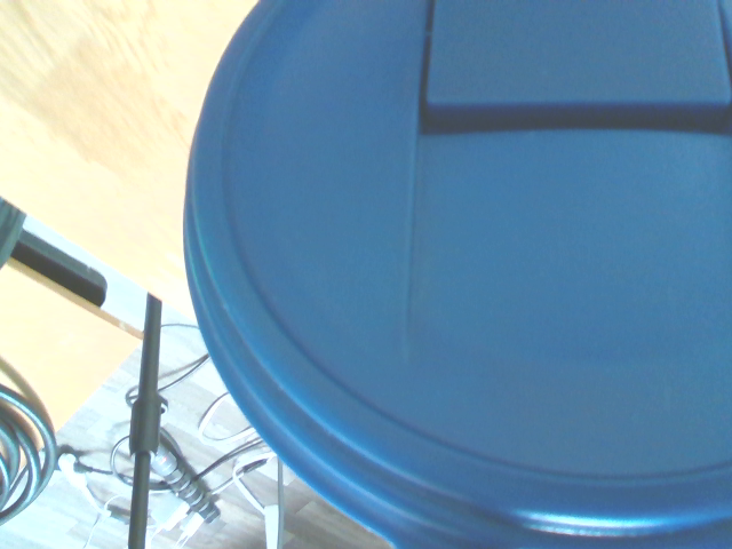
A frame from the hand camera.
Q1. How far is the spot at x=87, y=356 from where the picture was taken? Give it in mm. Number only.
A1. 597

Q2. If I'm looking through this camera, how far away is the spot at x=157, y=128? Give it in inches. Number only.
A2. 14.0

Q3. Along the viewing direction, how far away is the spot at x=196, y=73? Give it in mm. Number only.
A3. 342

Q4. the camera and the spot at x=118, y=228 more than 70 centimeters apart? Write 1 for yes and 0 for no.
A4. 0

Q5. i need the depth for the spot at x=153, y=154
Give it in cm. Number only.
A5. 36.3

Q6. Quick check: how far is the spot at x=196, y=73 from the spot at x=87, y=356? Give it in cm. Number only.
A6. 34.3

